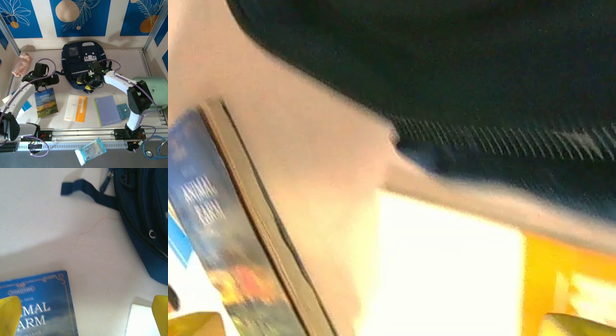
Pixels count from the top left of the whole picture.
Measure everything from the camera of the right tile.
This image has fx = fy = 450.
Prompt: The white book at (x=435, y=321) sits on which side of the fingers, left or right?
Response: Right

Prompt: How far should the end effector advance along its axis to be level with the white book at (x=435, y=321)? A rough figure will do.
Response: 11 centimetres

